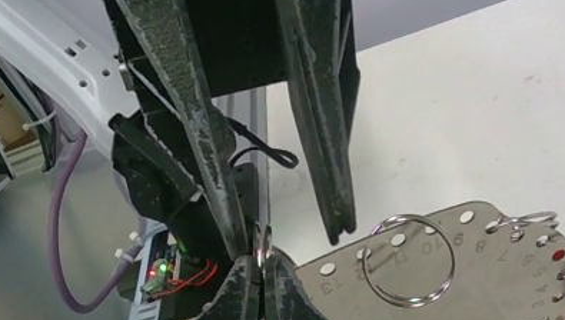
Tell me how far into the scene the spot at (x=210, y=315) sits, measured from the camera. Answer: about 10.2 cm
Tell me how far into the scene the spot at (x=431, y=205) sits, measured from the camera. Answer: about 48.2 cm
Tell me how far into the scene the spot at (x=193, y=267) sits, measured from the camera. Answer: about 51.7 cm
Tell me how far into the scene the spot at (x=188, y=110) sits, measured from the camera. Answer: about 15.6 cm
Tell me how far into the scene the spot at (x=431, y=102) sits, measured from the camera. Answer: about 59.0 cm
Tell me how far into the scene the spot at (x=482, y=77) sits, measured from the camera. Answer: about 59.0 cm
